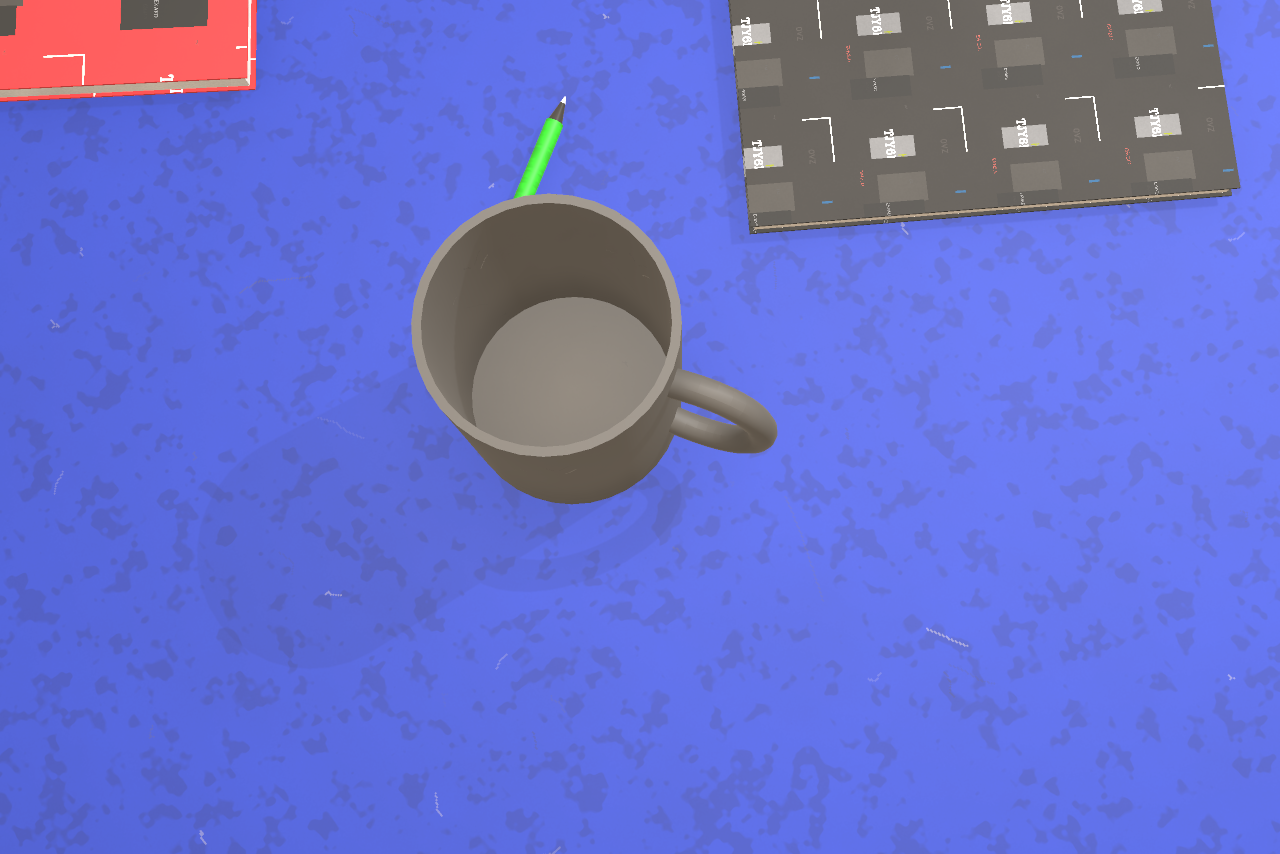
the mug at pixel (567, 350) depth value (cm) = 54
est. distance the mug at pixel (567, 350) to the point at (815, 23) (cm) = 16
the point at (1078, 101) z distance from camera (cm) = 55
